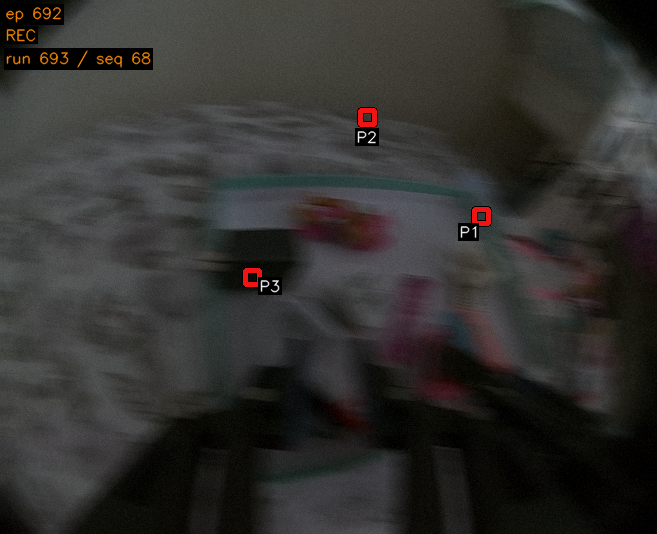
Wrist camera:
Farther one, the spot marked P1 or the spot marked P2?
The spot marked P2, by depth.
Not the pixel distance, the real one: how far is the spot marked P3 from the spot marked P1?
My estimate is 0.269 m.
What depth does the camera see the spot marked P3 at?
I'd say 0.160 m.
